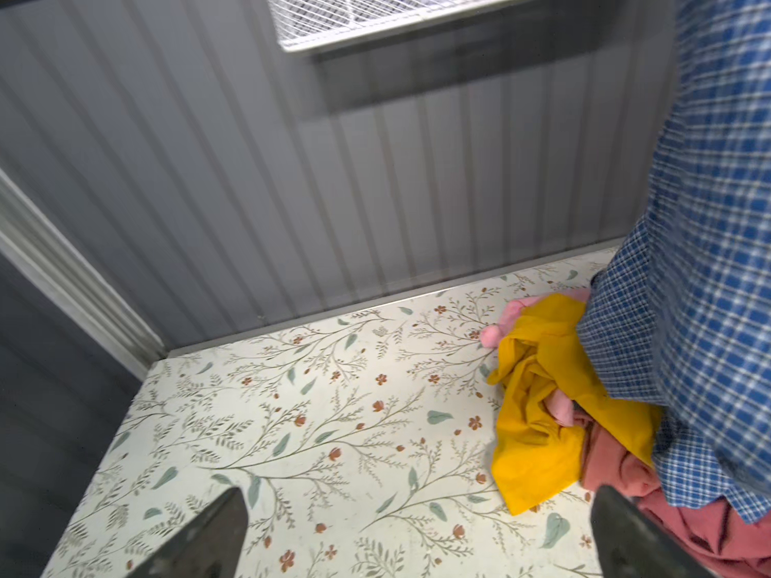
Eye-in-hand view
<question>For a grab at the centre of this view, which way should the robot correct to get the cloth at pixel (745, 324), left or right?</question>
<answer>Right.</answer>
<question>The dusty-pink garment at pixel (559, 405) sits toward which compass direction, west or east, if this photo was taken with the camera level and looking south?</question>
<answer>West.</answer>
